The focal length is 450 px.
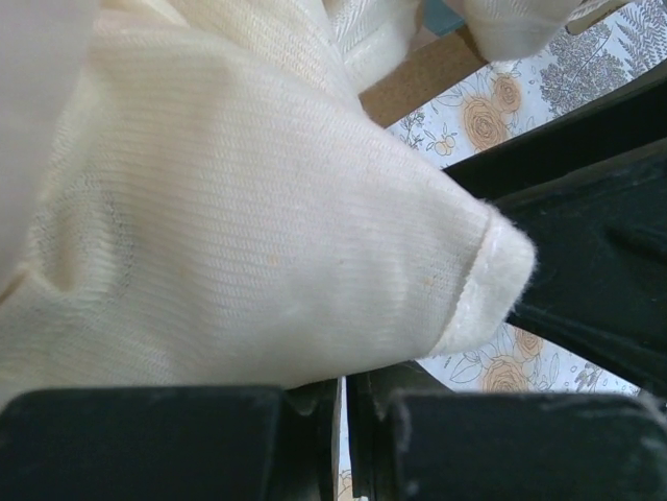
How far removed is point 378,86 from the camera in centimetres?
10.0

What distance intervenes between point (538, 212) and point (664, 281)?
25 mm

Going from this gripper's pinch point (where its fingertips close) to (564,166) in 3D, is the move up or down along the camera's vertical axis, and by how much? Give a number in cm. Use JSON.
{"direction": "up", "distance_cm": 4.3}

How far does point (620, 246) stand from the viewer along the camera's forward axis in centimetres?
7.5

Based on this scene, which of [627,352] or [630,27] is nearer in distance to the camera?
[627,352]

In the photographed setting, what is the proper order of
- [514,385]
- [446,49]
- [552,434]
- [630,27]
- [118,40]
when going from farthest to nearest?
[630,27] > [514,385] > [446,49] > [118,40] > [552,434]

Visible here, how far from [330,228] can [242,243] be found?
1.2cm

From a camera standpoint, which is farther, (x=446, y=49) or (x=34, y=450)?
(x=446, y=49)

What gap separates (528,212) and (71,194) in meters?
0.07

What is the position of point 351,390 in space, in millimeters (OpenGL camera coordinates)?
(3, -24, -77)

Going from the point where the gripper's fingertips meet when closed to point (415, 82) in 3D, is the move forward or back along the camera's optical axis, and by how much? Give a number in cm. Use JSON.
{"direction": "back", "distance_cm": 4.3}

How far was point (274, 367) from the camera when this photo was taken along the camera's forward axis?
0.07 meters

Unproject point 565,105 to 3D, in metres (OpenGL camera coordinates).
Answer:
(0.186, 0.116, -0.349)

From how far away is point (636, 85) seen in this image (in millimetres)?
112

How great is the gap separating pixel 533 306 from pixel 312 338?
4.5cm

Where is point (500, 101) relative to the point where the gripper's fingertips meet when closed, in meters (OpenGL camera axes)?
(0.113, 0.125, -0.162)

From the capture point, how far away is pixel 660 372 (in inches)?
3.08

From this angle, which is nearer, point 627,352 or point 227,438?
point 227,438

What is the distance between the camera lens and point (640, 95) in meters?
0.11

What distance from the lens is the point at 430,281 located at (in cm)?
6.9

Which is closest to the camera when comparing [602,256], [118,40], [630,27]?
[118,40]

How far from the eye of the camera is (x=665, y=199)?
7.1 cm

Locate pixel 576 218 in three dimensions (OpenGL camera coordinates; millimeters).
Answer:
(43, 6, -76)

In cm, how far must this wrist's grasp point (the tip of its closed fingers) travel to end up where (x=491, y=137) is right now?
20.6

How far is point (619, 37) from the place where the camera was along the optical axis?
0.41 metres

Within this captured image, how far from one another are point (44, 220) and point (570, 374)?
323mm
